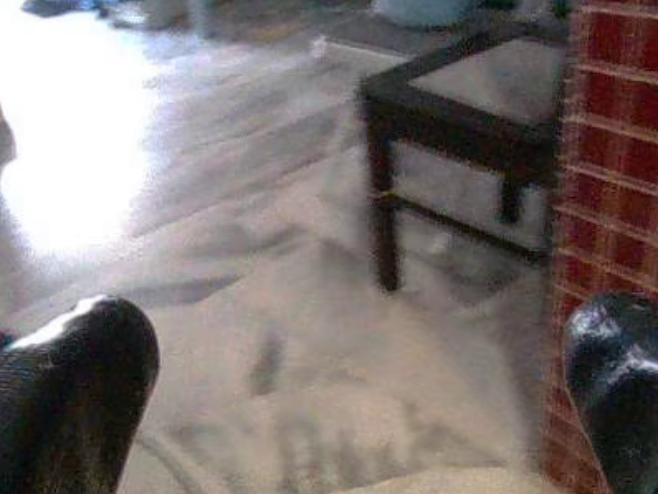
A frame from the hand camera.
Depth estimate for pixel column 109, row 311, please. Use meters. Looks like 0.090 m.
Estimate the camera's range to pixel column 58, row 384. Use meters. Looks like 0.071 m.
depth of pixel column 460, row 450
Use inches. Roughly 35.5 in.
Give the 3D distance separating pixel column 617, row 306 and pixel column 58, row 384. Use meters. They're about 0.072 m apart.
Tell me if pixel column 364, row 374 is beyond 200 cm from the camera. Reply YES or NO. NO
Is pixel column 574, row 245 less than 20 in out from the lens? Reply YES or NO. NO
